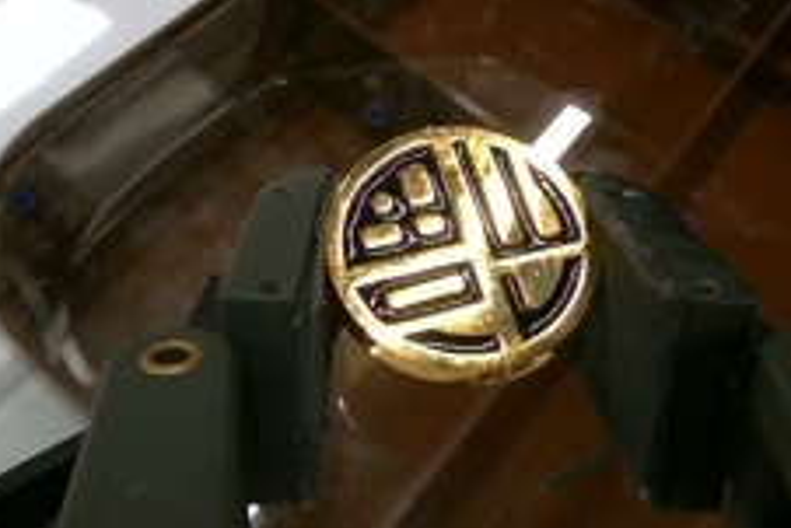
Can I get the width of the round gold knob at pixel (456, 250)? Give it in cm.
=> around 3.0 cm
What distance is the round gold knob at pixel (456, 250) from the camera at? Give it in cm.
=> around 8.6 cm
